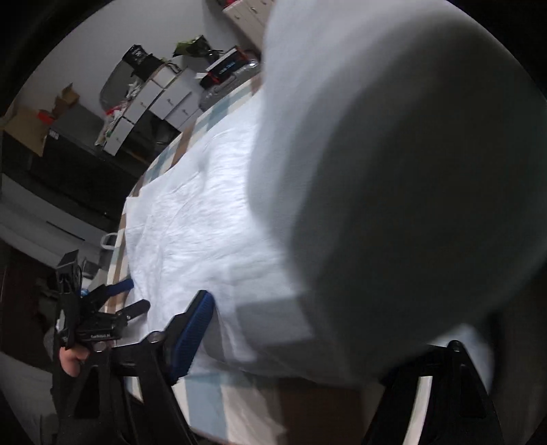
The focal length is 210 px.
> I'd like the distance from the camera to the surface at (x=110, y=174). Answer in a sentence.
The depth of the surface at (x=110, y=174) is 149.2 centimeters.
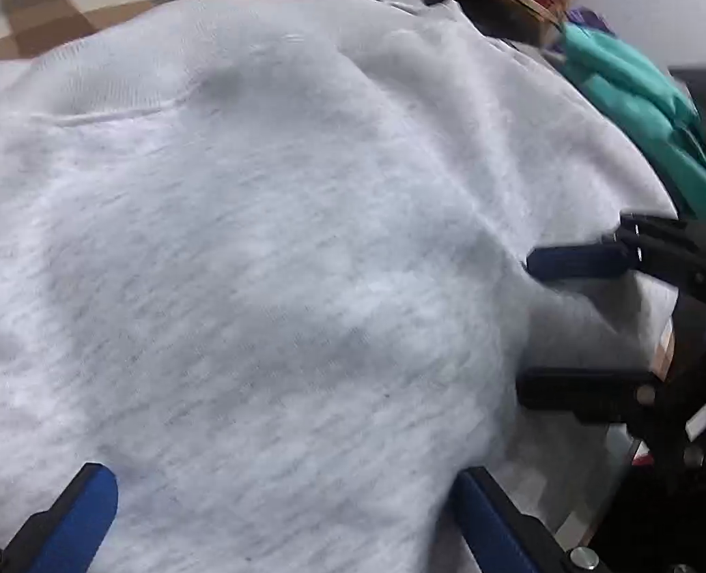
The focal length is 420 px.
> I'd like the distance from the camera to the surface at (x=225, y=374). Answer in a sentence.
The depth of the surface at (x=225, y=374) is 10.4 centimeters.
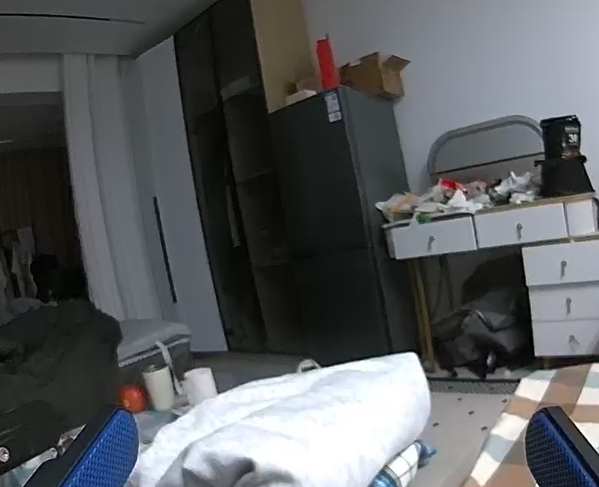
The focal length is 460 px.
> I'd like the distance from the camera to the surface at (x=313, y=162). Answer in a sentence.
The depth of the surface at (x=313, y=162) is 217.5 centimeters.
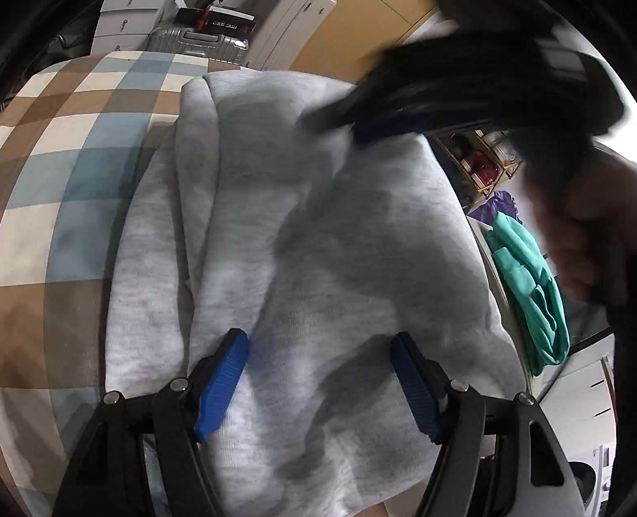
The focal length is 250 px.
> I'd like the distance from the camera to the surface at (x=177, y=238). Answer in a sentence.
The depth of the surface at (x=177, y=238) is 12.3 centimeters.
